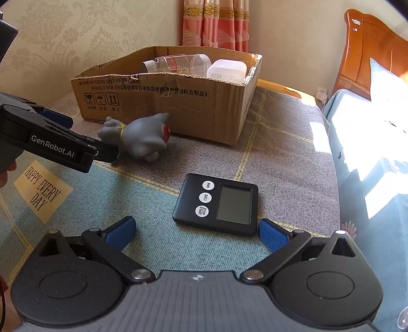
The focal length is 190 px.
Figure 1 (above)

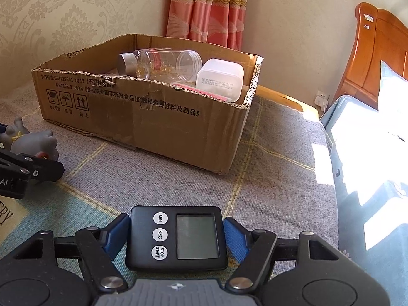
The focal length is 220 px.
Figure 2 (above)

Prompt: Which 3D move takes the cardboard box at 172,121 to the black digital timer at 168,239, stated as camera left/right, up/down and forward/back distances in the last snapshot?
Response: 0.1 cm to the left, then 8.4 cm down, then 5.9 cm back

